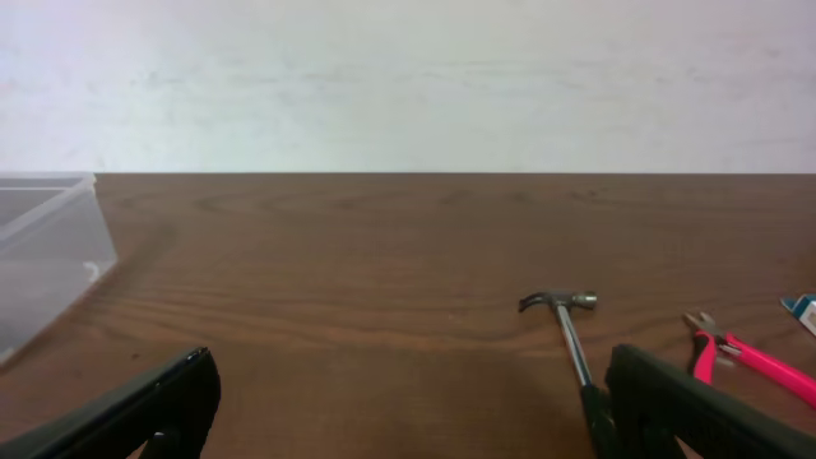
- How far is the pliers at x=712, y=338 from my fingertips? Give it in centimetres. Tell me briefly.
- About 31.3 cm.
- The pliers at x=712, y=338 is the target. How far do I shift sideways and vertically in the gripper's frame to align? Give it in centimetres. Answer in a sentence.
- The in-plane displacement from the gripper axis to the pliers at x=712, y=338 amounts to 22.7 cm to the right and 13.0 cm down.
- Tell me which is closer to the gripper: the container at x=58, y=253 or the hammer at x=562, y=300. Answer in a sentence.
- It would be the hammer.
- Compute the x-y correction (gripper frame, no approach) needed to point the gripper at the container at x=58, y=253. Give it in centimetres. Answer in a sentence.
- The gripper should go 29.9 cm to the left and 9.4 cm down.
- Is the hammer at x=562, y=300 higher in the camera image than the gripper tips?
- Yes.
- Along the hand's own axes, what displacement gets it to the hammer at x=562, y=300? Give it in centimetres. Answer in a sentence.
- In the end effector's frame, the offset from the fingertips to the hammer at x=562, y=300 is 13.4 cm to the right, 13.2 cm down and 22.4 cm forward.
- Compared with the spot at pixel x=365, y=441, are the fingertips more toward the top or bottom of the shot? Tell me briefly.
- The fingertips are closer to the top edge than the spot at pixel x=365, y=441.
